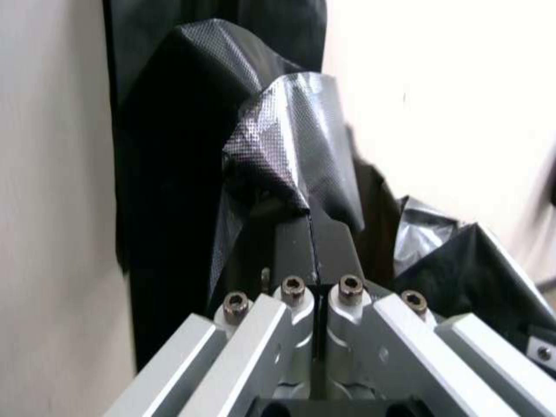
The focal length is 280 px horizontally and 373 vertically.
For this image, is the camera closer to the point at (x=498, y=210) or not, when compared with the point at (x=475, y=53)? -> no
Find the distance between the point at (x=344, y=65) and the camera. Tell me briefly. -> The depth of the point at (x=344, y=65) is 451 mm.
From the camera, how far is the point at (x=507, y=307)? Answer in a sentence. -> The image puts the point at (x=507, y=307) at a depth of 188 mm.
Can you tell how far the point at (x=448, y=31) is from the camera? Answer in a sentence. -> From the look of it, the point at (x=448, y=31) is 521 mm from the camera.
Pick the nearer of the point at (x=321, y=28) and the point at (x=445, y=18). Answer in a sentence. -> Out of the point at (x=321, y=28) and the point at (x=445, y=18), closest to the camera is the point at (x=321, y=28).
